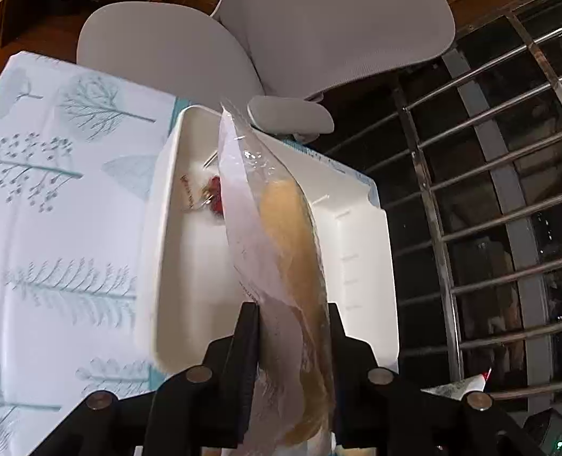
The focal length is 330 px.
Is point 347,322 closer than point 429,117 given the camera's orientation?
Yes

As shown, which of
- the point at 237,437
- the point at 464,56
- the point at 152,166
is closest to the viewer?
the point at 237,437

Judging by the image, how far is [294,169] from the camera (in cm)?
41.1

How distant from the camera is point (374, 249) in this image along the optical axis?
468 millimetres

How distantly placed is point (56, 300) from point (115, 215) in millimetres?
108

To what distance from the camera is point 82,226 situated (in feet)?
0.930

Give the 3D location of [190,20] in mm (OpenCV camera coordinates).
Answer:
(-242, -554, 729)

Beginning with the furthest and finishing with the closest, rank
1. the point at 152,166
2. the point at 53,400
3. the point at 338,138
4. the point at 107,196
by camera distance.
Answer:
the point at 338,138 > the point at 152,166 > the point at 107,196 > the point at 53,400

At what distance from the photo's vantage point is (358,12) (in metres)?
0.594

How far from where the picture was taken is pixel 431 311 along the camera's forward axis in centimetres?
66.2

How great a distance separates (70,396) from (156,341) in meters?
0.123

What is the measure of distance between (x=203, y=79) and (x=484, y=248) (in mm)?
731

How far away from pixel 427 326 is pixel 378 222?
13.66 inches

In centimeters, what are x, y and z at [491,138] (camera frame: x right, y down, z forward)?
(46.7, -20.0, 60.7)

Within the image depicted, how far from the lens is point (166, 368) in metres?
0.212

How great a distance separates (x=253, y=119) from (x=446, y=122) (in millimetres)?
515

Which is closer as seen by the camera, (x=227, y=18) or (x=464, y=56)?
(x=464, y=56)

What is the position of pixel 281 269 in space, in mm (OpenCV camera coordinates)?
(0, 12, 97)

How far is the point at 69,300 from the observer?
0.834 ft

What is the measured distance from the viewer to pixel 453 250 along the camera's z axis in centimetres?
65.8

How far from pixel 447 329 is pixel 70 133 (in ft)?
2.436

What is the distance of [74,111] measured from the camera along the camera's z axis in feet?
0.994
